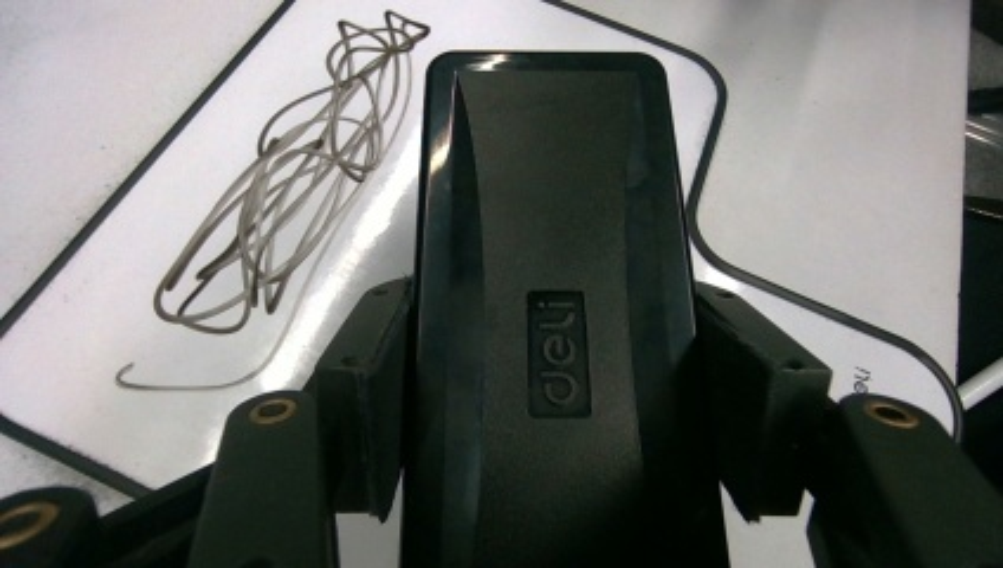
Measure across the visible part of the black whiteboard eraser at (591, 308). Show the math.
Actual size: about 4.2 cm
Edge pixels: (417, 310), (692, 308)
Apparent size = sqrt((692 - 417)^2 + (310 - 308)^2) = 275 px
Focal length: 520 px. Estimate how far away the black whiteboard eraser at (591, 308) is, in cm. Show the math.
Distance from the camera = focal length * actual size / apparent size = 520 * 4.2 / 275 = 7.9 cm
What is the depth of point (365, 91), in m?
0.17
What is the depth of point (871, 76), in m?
0.20
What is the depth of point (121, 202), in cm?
15.1
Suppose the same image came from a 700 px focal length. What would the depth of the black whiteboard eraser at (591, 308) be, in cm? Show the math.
Distance from the camera = focal length * actual size / apparent size = 700 * 4.2 / 275 = 10.7 cm
